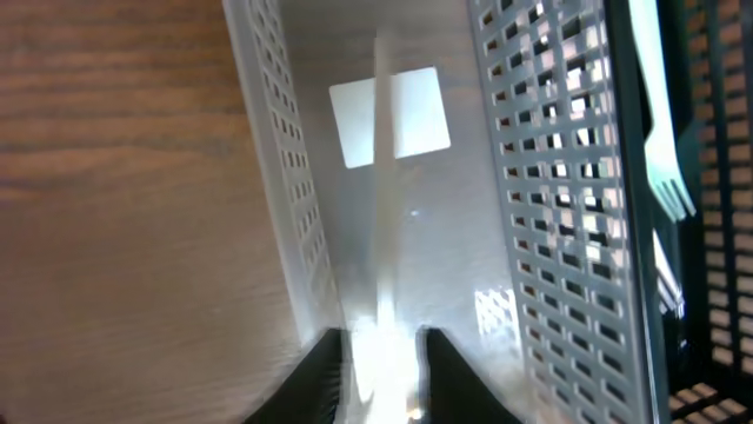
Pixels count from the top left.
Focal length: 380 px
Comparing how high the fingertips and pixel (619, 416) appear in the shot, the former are higher.
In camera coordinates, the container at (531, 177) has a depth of 191 mm.
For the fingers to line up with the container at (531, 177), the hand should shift 77 mm right.
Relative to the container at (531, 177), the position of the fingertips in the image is lower.
